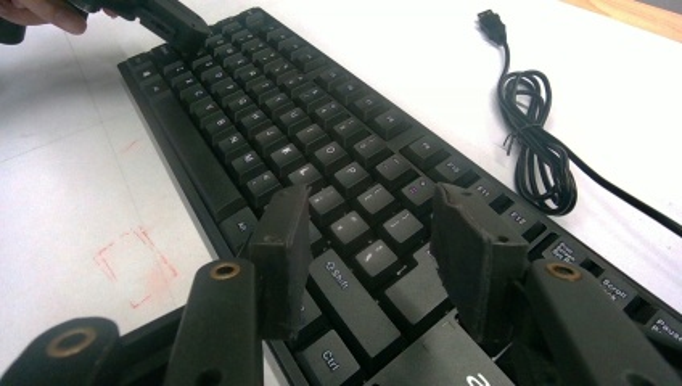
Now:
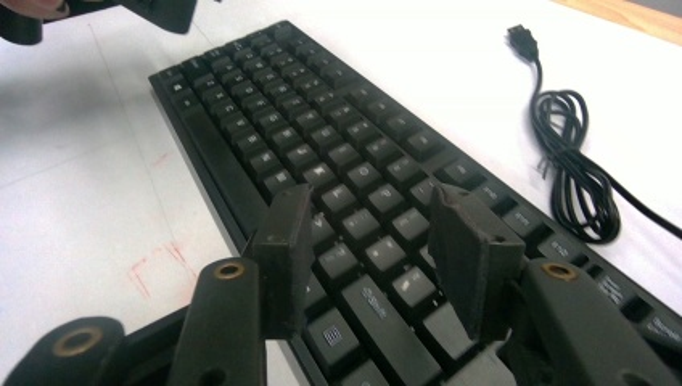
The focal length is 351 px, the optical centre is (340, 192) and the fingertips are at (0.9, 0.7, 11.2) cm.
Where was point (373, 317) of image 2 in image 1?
[335, 287]
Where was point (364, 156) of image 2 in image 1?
[332, 136]
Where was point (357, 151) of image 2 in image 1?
[325, 132]
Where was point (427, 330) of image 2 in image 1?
[389, 300]
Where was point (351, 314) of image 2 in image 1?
[316, 288]
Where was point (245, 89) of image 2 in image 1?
[215, 74]
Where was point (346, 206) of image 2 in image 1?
[312, 184]
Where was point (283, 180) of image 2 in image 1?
[250, 161]
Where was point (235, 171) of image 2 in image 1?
[204, 154]
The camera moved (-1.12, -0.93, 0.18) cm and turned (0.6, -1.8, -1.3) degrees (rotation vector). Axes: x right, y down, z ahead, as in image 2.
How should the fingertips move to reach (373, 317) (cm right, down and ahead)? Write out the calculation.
In image 1: (335, 287)
Lens distortion: small
Without the rotation = (335, 287) rotated by (-0.6, 1.8, 1.3) degrees = (344, 291)
Parallax in x = 344 - 373 = -29 px
Pixels from centre = 344 - 340 = 4 px
Depth = (focal length * move right - pixels from centre * move ahead) / parallax = (351 * (-1.12) - 4 * 0.18) / (-29) = (-393.12 - 0.72) / (-29) = -393.84 / (-29) = 13.6 cm
Right of the camera = (x - centre x) * depth / focal length = (373 - 340) * 13.6 / 351 = 1.3 cm
Down from the camera = (y - centre y) * depth / focal length = (317 - 192) * 13.6 / 351 = 4.8 cm
Offset = (right, down, depth) - fingertips = (1.3, 4.8, 13.6) - (0.9, 0.7, 11.2) = (0.4, 4.1, 2.4) cm
Would closing now pinch that exact spot? no
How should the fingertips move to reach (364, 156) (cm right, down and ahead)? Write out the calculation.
In image 1: (332, 136)
Lens distortion: small
Without the rotation = (332, 136) rotated by (-0.6, 1.8, 1.3) degrees = (344, 140)
Parallax in x = 344 - 364 = -20 px
Pixels from centre = 344 - 340 = 4 px
Depth = (focal length * move right - pixels from centre * move ahead) / parallax = (351 * (-1.12) - 4 * 0.18) / (-20) = (-393.12 - 0.72) / (-20) = -393.84 / (-20) = 19.7 cm
Right of the camera = (x - centre x) * depth / focal length = (364 - 340) * 19.7 / 351 = 1.3 cm
Down from the camera = (y - centre y) * depth / focal length = (156 - 192) * 19.7 / 351 = -2.0 cm
Offset = (right, down, depth) - fingertips = (1.3, -2.0, 19.7) - (0.9, 0.7, 11.2) = (0.4, -2.7, 8.5) cm
Would closing now pinch that exact spot? no
